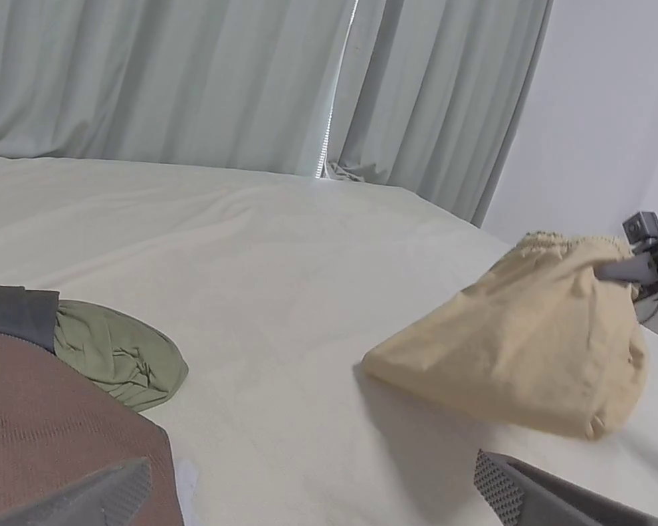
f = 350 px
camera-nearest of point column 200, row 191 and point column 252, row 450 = point column 252, row 450
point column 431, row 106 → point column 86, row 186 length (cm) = 156
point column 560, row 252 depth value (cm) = 28
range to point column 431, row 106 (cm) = 165
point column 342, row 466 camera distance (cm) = 27
